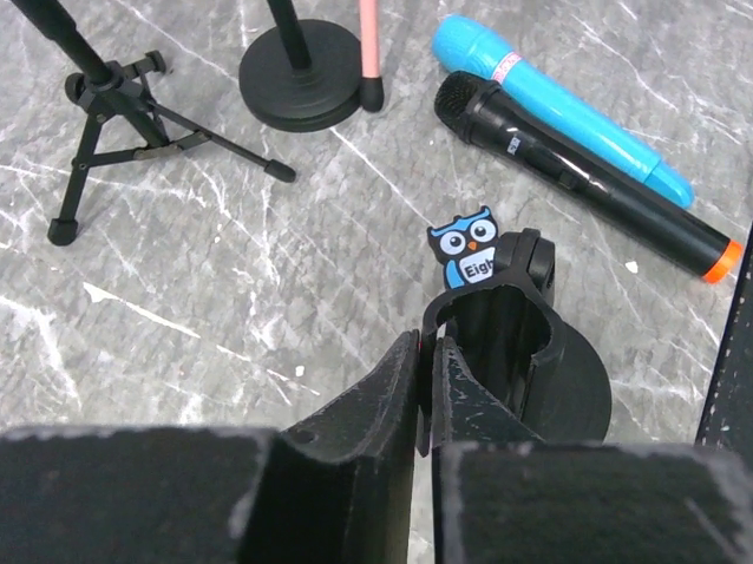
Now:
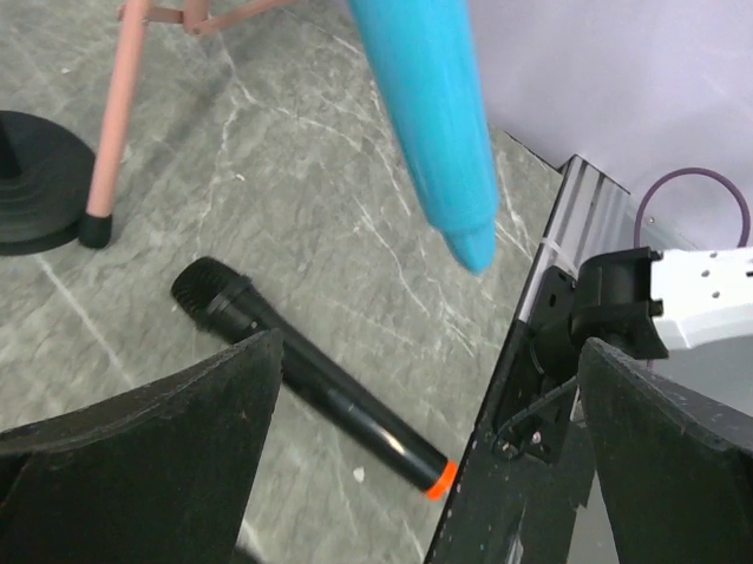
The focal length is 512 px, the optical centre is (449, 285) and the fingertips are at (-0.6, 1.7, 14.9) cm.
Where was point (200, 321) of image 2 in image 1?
[460, 131]
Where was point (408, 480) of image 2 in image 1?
[687, 270]
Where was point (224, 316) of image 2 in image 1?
[482, 116]
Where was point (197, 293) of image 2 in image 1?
[455, 101]
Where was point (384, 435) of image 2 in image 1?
[657, 220]
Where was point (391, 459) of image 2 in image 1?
[666, 247]
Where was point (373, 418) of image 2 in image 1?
[642, 202]
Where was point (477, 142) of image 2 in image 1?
out of view
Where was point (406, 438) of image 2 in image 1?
[682, 220]
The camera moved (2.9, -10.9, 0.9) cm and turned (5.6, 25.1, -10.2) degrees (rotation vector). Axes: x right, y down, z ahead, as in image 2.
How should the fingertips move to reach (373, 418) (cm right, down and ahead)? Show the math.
Match in image 1: (642, 202)
Lens distortion: small
Without the rotation = (642, 202) rotated by (-5.6, -25.1, 10.2) degrees = (416, 270)
Disparity in y = 270 − 418 = -148 px
Pixels from centre = 270 − 285 = -15 px
Depth = (focal length × move down − pixels from centre × move ahead) ÷ disparity = (512 × (-10.9) − (-15) × 0.9) ÷ (-148) = (-5580.8 − (-13.5)) ÷ (-148) = -5567.3 ÷ (-148) = 37.6 cm
Right of the camera = (x − centre x) × depth ÷ focal length = (373 − 449) × 37.6 ÷ 512 = -5.6 cm
Down from the camera = (y − centre y) × depth ÷ focal length = (418 − 285) × 37.6 ÷ 512 = 9.8 cm
Offset = (right, down, depth) − fingertips = (-5.6, 9.8, 37.6) − (-0.6, 1.7, 14.9) = (-5.0, 8.1, 22.7) cm
Would the fingertips close on that exact spot? no
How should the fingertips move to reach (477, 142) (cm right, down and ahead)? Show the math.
Match in image 1: out of view, so can't triangulate
Estimated depth ≈ 17.7 cm
Right of the camera = (x − centre x) × depth ÷ focal length = (477 − 449) × 17.7 ÷ 512 = 1.0 cm
Down from the camera = (y − centre y) × depth ÷ focal length = (142 − 285) × 17.7 ÷ 512 = -4.9 cm
Offset = (right, down, depth) − fingertips = (1.0, -4.9, 17.7) − (-0.6, 1.7, 14.9) = (1.6, -6.6, 2.8) cm
Would the fingertips close on that exact spot? no
